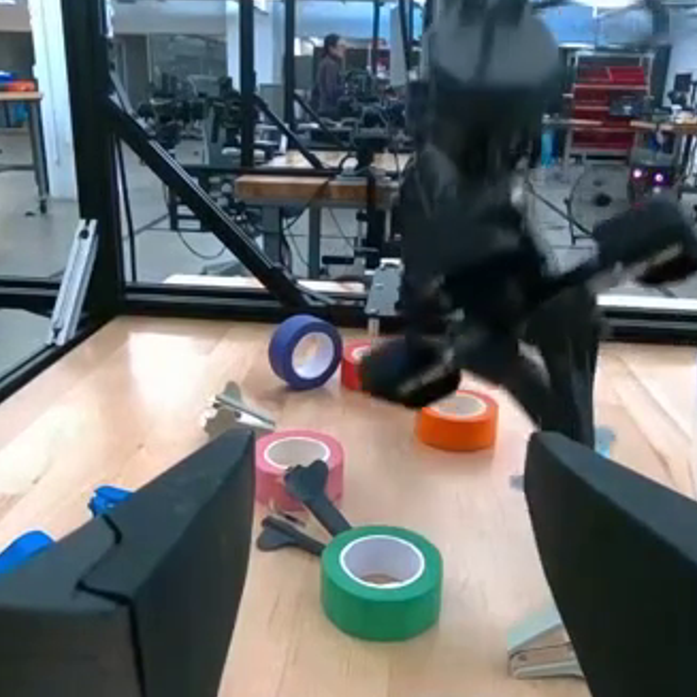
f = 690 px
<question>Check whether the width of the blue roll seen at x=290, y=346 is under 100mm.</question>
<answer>Yes.</answer>
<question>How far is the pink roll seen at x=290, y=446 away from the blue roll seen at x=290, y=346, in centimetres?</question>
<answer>Estimated: 14.4cm.</answer>
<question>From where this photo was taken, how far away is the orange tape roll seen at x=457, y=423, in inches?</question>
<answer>It's about 19.6in away.</answer>
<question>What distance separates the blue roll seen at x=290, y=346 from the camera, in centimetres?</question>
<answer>About 58.9cm from the camera.</answer>
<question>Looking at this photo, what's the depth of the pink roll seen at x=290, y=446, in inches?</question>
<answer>Estimated at 18.2in.</answer>
